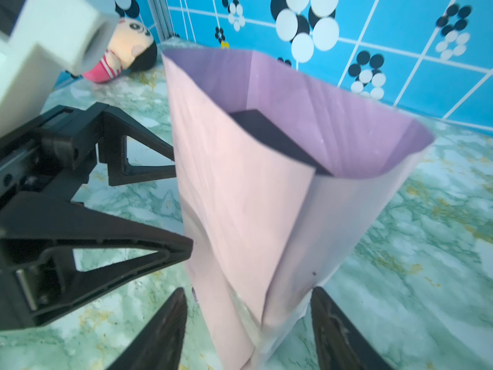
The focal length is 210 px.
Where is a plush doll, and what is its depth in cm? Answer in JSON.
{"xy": [132, 50], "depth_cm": 45.4}
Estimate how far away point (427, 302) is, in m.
0.209
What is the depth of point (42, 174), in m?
0.111
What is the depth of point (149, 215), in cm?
27.2
